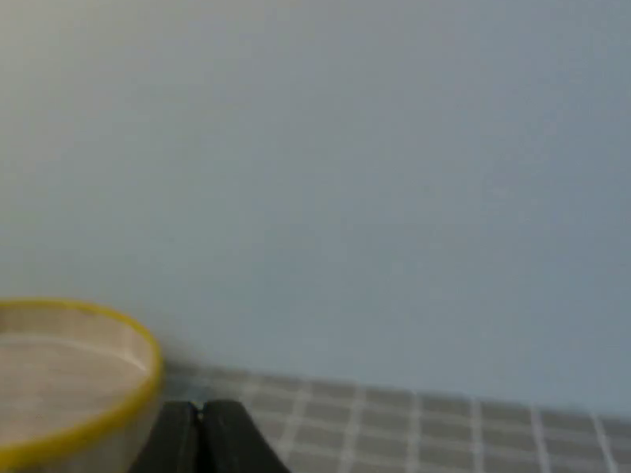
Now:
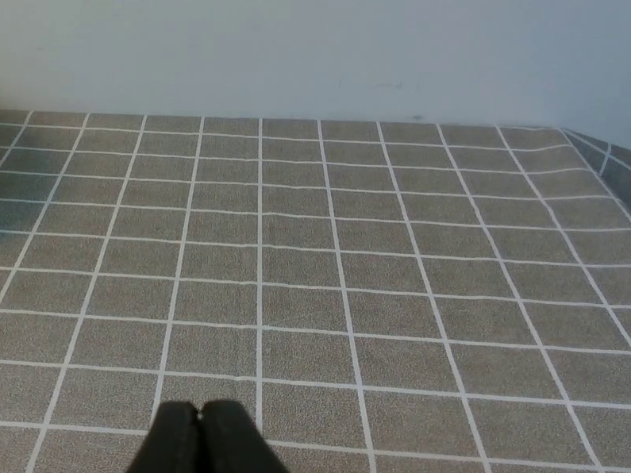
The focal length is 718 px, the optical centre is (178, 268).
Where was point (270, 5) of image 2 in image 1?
[425, 298]
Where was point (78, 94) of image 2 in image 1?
[247, 356]
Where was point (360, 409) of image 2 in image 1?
out of view
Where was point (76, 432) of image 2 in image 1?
out of view
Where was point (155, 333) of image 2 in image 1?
out of view
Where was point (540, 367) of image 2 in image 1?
out of view
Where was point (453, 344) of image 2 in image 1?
out of view
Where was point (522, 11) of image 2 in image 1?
out of view
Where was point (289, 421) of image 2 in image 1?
out of view
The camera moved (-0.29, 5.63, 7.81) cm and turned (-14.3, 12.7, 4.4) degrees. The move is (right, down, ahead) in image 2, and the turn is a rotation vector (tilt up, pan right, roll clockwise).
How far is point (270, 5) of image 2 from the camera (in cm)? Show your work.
In image 1: (425, 298)
Lens distortion: small
Without the rotation = (425, 298) rotated by (14.3, -12.7, -4.4) degrees = (255, 106)
Parallax in y = 106 - 5 = 101 px
Pixels from centre = 106 - 268 = -162 px
Depth = (focal length * move down - pixels from centre * move ahead) / parallax = (718 * 5.63 - (-162) * 7.81) / 101 = (4042.34 - (-1265.22)) / 101 = 5307.56 / 101 = 52.6 cm
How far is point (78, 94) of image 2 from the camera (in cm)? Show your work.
In image 1: (247, 356)
Lens distortion: small
Without the rotation = (247, 356) rotated by (14.3, -12.7, -4.4) degrees = (86, 176)
Parallax in y = 176 - 94 = 82 px
Pixels from centre = 176 - 268 = -92 px
Depth = (focal length * move down - pixels from centre * move ahead) / parallax = (718 * 5.63 - (-92) * 7.81) / 82 = (4042.34 - (-718.52)) / 82 = 4760.86 / 82 = 58.1 cm
